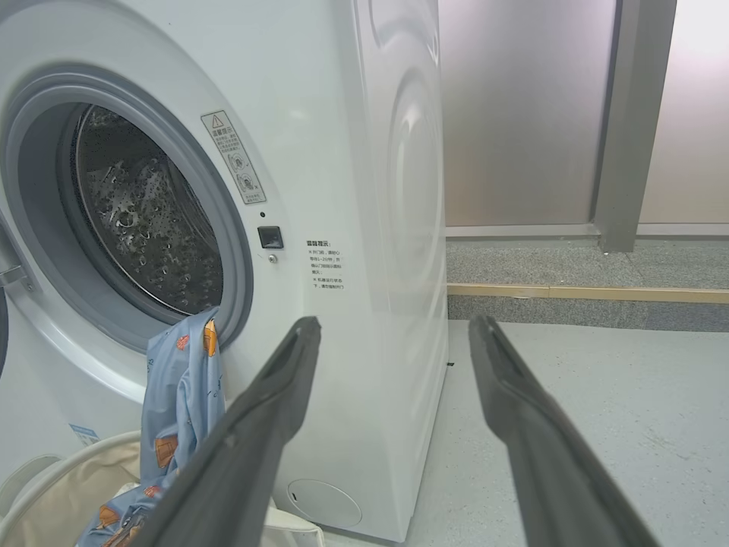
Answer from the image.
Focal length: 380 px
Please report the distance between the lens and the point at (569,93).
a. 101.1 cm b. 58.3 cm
a
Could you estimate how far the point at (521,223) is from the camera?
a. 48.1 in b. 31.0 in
a
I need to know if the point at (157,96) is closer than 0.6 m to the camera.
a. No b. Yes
b
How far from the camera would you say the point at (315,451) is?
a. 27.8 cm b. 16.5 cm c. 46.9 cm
c
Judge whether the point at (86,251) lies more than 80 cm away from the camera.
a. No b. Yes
a
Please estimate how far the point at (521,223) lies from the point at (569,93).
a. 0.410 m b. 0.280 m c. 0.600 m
a
